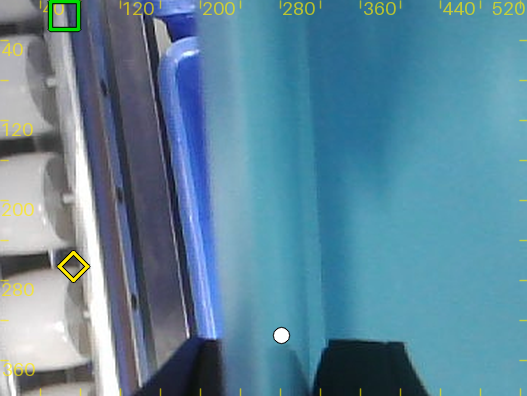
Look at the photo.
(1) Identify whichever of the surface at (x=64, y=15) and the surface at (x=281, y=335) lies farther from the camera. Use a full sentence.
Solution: Comparing the surface at (x=64, y=15) with the surface at (x=281, y=335), the object at greater depth is the surface at (x=64, y=15).
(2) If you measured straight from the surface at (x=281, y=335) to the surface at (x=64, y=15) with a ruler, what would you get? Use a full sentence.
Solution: distance from the surface at (x=281, y=335) to the surface at (x=64, y=15) is roughly 166 millimetres
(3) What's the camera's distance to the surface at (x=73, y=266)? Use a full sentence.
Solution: The surface at (x=73, y=266) has a depth from the camera of 221 millimetres.
